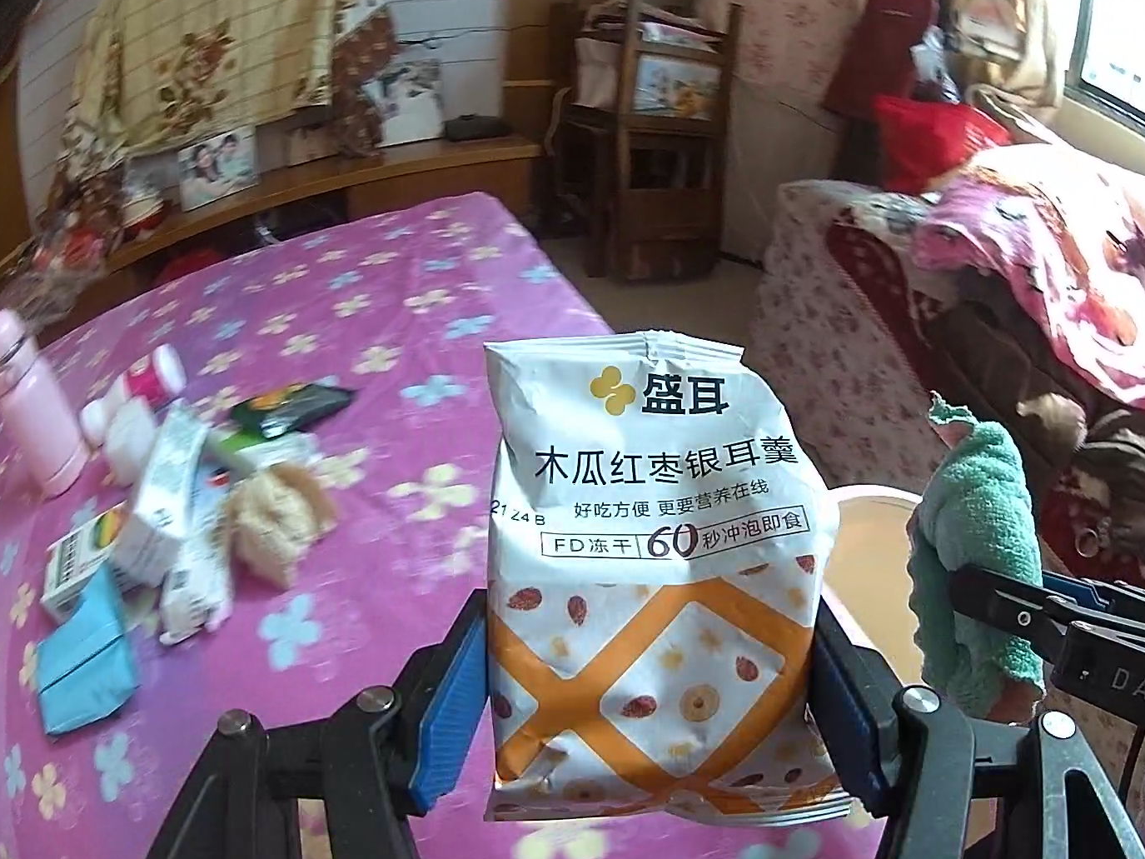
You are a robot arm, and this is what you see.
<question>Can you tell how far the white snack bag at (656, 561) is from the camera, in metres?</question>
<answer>0.100</answer>
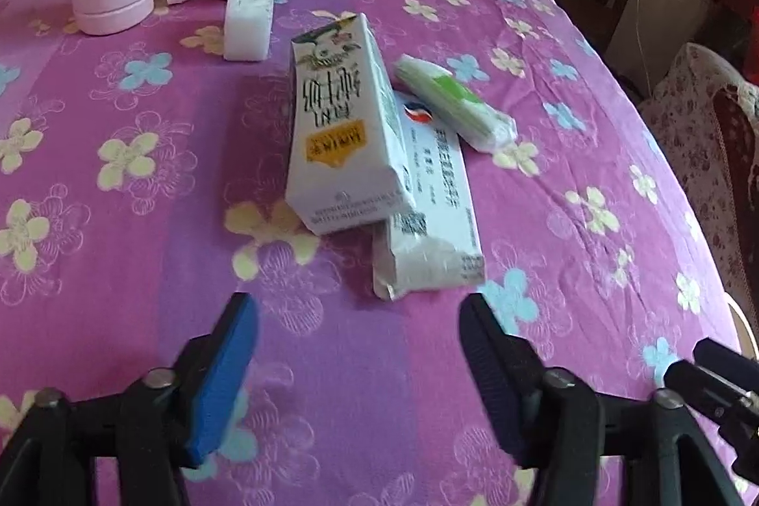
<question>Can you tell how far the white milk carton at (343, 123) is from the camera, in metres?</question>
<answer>0.169</answer>
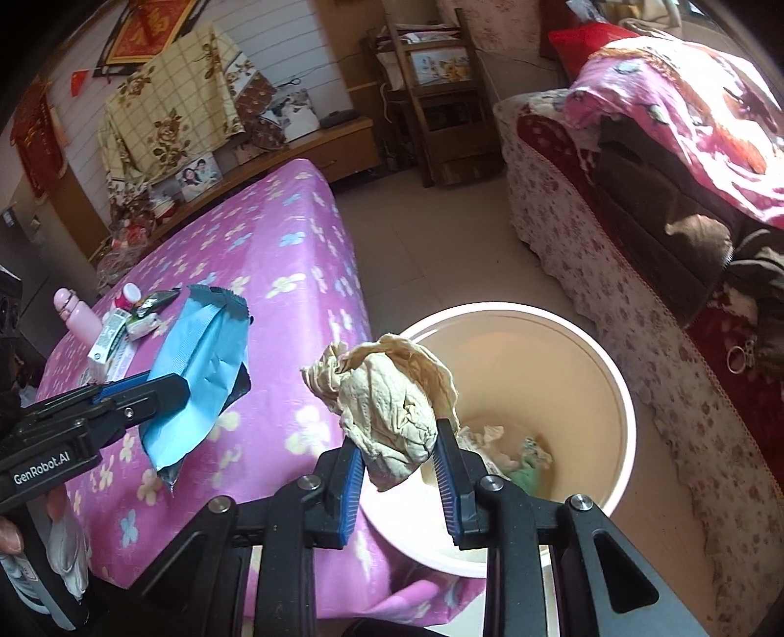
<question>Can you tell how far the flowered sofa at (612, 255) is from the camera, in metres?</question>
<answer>0.422</answer>
